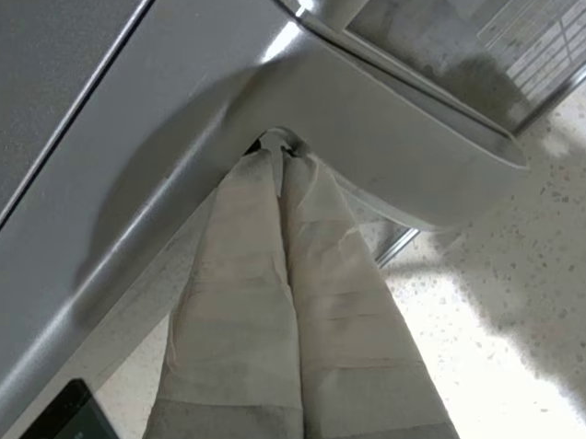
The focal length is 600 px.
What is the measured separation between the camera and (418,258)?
357 mm

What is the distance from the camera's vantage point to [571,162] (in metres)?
0.318

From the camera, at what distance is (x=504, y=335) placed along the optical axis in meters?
0.339

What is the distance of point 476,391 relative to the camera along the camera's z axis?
34.9 centimetres

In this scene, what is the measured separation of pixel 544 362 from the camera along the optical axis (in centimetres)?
33.2

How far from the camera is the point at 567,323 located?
0.326 meters

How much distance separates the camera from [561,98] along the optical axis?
314mm

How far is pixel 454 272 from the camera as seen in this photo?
34.7cm
